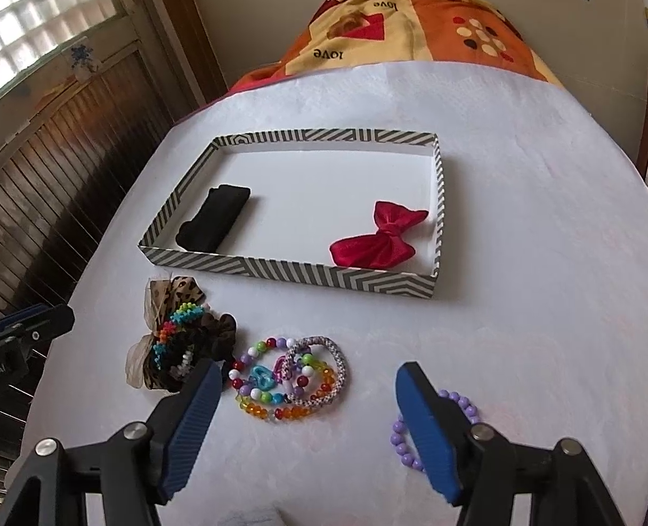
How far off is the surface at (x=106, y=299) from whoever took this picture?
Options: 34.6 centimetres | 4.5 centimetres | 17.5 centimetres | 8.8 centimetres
34.6 centimetres
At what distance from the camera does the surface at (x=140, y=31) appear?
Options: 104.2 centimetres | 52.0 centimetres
52.0 centimetres
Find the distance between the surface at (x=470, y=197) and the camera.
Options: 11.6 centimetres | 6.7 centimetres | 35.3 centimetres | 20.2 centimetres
35.3 centimetres
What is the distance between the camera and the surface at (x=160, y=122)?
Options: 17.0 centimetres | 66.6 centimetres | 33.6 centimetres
66.6 centimetres
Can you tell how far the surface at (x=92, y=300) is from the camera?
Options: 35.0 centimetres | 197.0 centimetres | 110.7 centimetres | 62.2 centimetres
35.0 centimetres
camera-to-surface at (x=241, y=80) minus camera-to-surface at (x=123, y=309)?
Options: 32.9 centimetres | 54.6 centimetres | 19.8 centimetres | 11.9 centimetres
19.8 centimetres
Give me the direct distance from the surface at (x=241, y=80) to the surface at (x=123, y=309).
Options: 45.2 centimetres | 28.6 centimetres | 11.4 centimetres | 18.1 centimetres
45.2 centimetres
